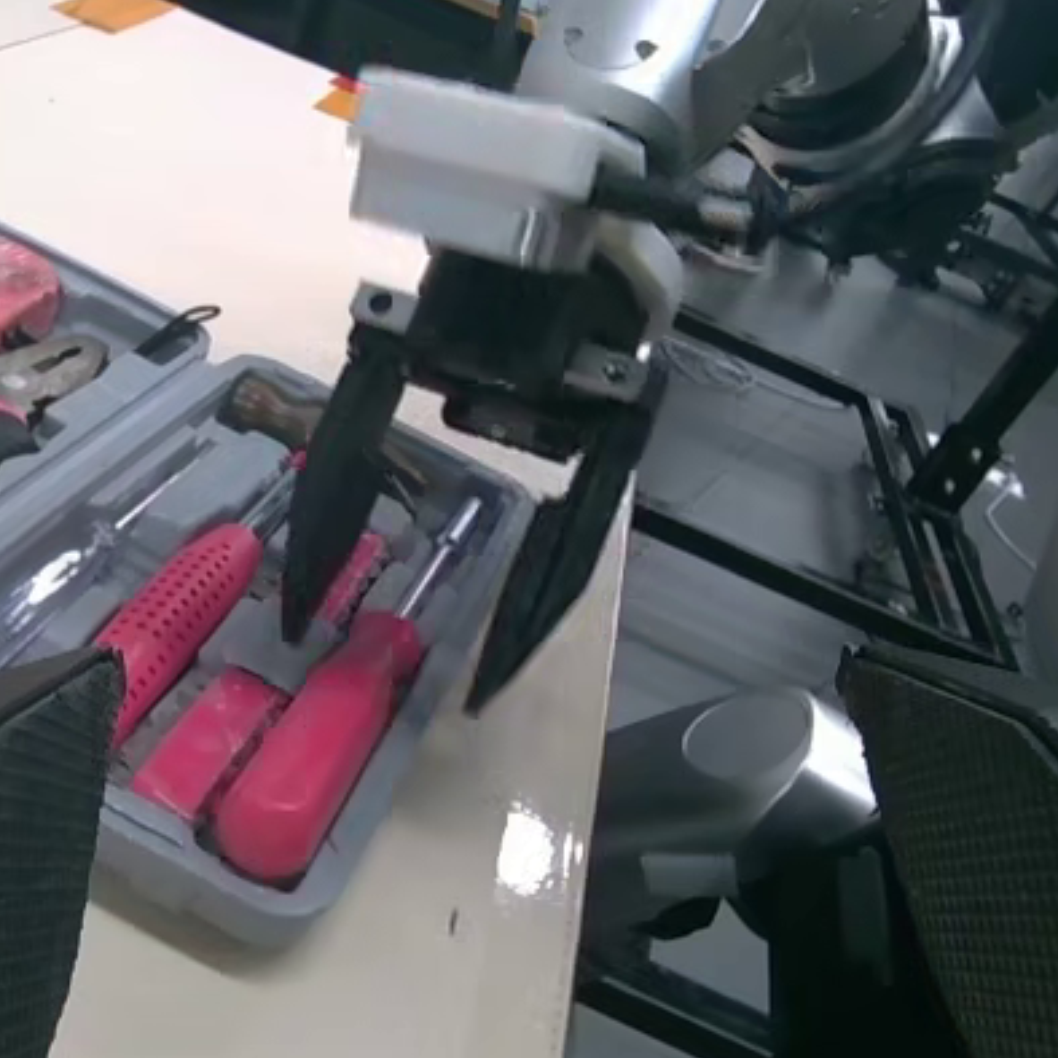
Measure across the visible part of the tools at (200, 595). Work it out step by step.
Physical span ≈ 2.0 cm
Endpoints: (167, 566), (224, 615)
Apparent span = sqrt((224 - 167)^2 + (615 - 566)^2) = 75 px
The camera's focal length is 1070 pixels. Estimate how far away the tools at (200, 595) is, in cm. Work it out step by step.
Distance from the camera = focal length * physical span / apparent span = 1070 * 2.0 / 75 = 28.5 cm
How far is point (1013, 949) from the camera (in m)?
0.076
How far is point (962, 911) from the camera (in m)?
0.082
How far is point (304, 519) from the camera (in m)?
0.258
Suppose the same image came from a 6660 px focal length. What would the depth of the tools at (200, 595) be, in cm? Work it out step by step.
Distance from the camera = focal length * physical span / apparent span = 6660 * 2.0 / 75 = 177.6 cm
